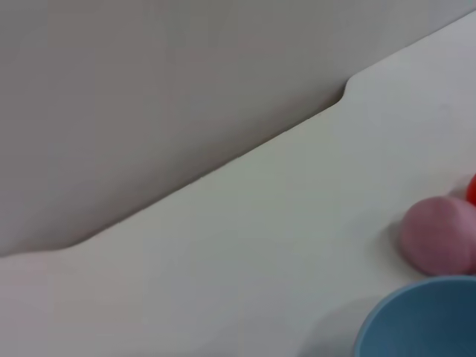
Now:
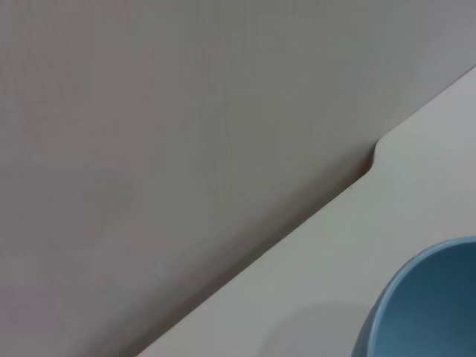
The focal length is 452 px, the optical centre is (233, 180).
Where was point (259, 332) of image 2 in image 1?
[215, 228]
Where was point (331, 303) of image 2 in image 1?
[288, 209]
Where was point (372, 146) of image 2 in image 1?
[345, 81]
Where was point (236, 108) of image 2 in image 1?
out of view
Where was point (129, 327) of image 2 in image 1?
[84, 218]
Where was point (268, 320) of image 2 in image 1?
[224, 220]
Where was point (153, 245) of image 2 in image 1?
[113, 128]
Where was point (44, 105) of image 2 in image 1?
out of view
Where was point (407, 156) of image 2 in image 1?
[378, 92]
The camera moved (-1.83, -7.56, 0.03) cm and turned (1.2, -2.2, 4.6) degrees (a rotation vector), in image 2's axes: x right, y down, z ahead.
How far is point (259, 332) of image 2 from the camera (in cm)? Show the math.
Same point in image 1: (215, 228)
Lens distortion: small
Without the rotation = (215, 228) rotated by (-1.2, 2.2, -4.6) degrees = (237, 238)
Shift in y = 238 − 332 = -94 px
Pixels from centre = 238 − 180 = 58 px
Depth = (focal length × move down − pixels from centre × move ahead) / shift = (452 × (-7.56) − 58 × 0.03) / (-94) = (-3417.12 − 1.74) / (-94) = -3418.86 / (-94) = 36.4 cm
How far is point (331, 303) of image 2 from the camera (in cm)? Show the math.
Same point in image 1: (288, 209)
Lens distortion: small
Without the rotation = (288, 209) rotated by (-1.2, 2.2, -4.6) degrees = (308, 213)
Shift in y = 213 − 303 = -90 px
Pixels from centre = 213 − 180 = 33 px
Depth = (focal length × move down − pixels from centre × move ahead) / shift = (452 × (-7.56) − 33 × 0.03) / (-90) = (-3417.12 − 0.99) / (-90) = -3418.11 / (-90) = 38.0 cm
